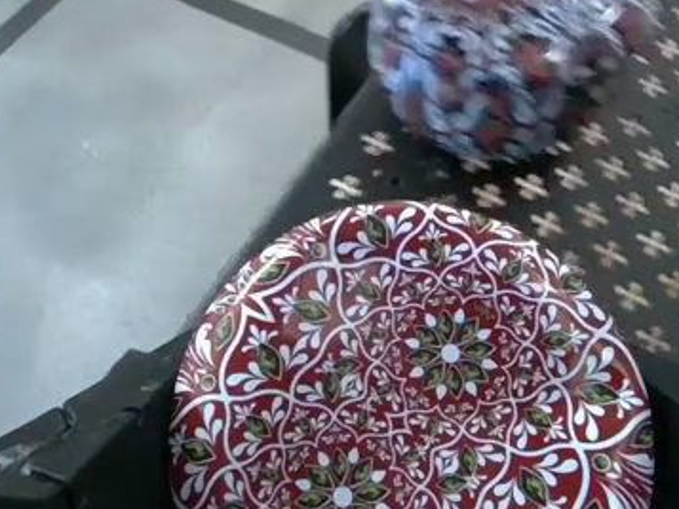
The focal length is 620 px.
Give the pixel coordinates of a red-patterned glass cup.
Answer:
(417,414)

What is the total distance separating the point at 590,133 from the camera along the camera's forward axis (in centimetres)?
14.8

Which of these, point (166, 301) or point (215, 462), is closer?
point (215, 462)

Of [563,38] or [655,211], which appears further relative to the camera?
[655,211]

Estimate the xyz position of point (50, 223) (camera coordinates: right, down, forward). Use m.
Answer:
(-0.608, -0.066, 1.296)

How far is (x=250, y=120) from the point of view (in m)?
1.38

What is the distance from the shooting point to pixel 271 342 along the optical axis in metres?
0.07

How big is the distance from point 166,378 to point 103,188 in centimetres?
134.2

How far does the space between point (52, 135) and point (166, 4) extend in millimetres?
453

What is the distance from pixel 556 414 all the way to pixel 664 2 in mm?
145

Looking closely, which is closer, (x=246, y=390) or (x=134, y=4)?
(x=246, y=390)

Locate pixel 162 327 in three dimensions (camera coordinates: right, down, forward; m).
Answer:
(-0.338, 0.140, 1.177)

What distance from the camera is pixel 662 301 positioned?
0.13 meters

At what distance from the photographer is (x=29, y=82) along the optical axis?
1.48m

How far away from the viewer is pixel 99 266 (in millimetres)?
1242

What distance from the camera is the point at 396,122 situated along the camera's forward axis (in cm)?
15.2

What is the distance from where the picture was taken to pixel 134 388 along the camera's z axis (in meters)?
0.08
